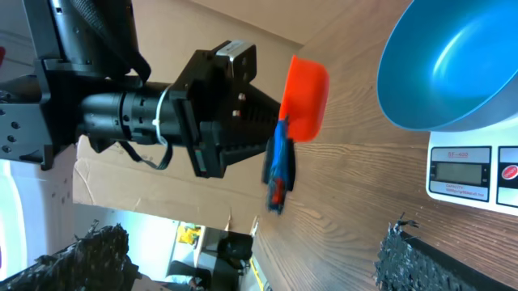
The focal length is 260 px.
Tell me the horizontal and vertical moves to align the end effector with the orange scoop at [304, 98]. 0.031m to the right / 0.027m up
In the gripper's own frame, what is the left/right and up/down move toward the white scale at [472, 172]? 0.226m to the right / 0.070m down
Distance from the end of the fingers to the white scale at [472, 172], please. approx. 0.289m
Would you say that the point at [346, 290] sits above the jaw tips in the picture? no
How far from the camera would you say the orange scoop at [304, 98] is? approx. 0.172m
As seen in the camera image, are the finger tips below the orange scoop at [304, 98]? yes
